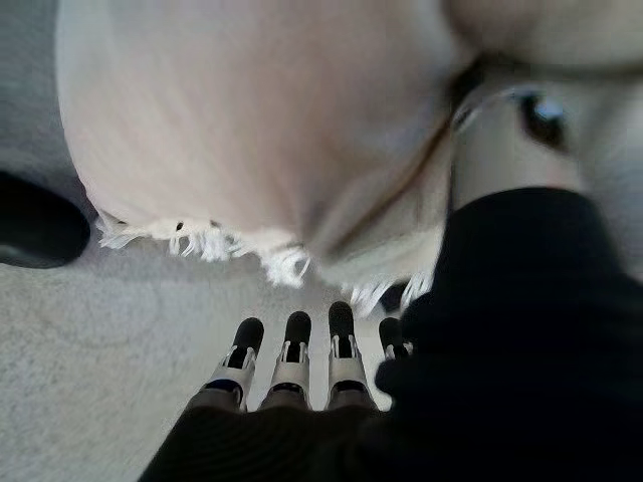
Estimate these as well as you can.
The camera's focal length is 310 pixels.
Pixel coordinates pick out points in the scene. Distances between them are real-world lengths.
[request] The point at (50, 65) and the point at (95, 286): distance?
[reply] 171 mm
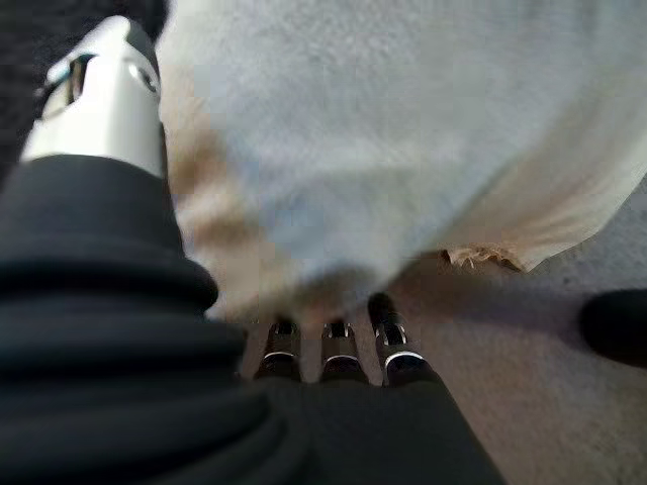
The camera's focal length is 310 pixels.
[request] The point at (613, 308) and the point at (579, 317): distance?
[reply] 22 mm
